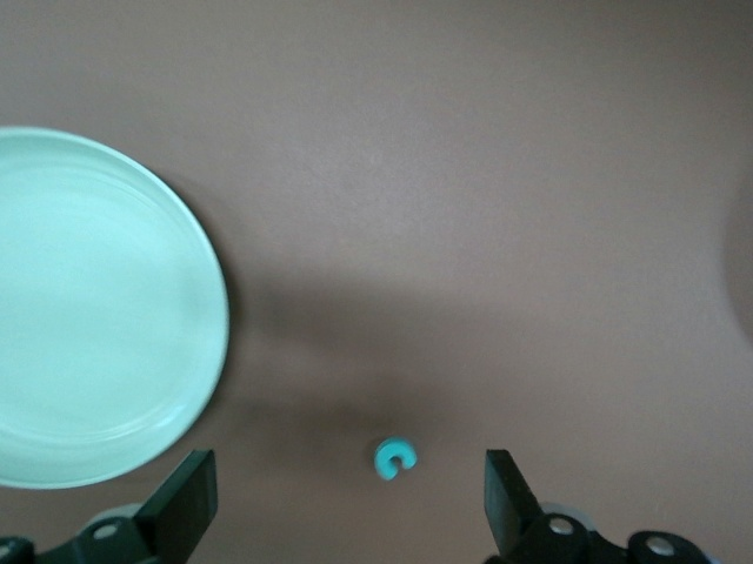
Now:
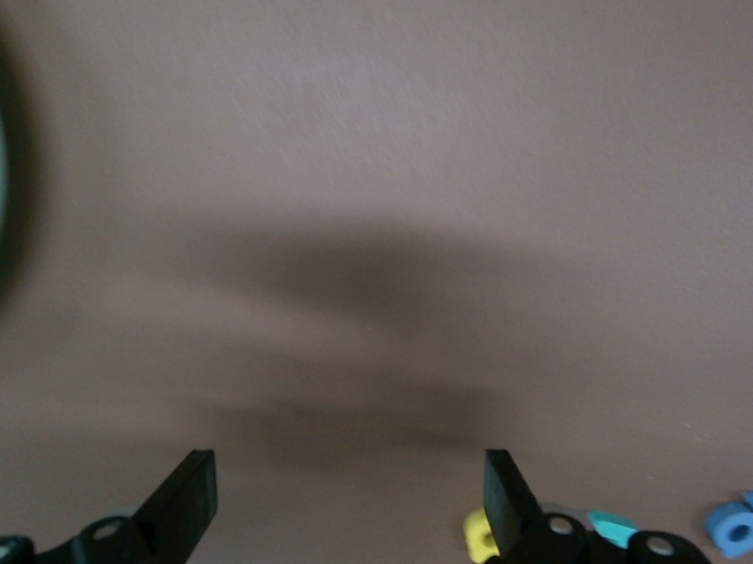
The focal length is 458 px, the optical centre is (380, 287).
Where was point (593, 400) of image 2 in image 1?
[591, 489]
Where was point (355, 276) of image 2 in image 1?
[433, 404]
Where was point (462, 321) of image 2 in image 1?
[503, 434]
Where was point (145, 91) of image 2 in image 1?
[306, 286]
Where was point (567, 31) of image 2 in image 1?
[570, 255]
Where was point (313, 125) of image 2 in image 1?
[411, 308]
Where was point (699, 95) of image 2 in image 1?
[651, 293]
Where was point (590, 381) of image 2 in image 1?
[589, 476]
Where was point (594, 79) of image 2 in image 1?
[587, 283]
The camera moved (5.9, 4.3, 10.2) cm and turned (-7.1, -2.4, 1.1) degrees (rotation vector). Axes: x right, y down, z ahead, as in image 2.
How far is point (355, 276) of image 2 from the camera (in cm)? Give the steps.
In image 1: (433, 404)
Lens distortion: small
Corrected for the turn = (433, 404) rotated by (7.1, 2.4, -1.1) degrees = (453, 344)
Shift in x = 453 - 355 = 98 px
Pixels from centre = 453 - 380 = 73 px
Depth = (focal length × move right - pixels from centre × move ahead) / shift = (458 × 5.9 - 73 × 10.2) / 98 = (2702.2 - 744.6) / 98 = 1957.6 / 98 = 20.0 cm
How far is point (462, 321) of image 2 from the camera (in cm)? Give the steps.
In image 1: (503, 434)
Lens distortion: small
Corrected for the turn = (503, 434) rotated by (7.1, 2.4, -1.1) degrees = (522, 372)
Shift in x = 522 - 462 = 60 px
Pixels from centre = 522 - 380 = 142 px
Depth = (focal length × move right - pixels from centre × move ahead) / shift = (458 × 5.9 - 142 × 10.2) / 60 = (2702.2 - 1448.4) / 60 = 1253.8 / 60 = 20.9 cm
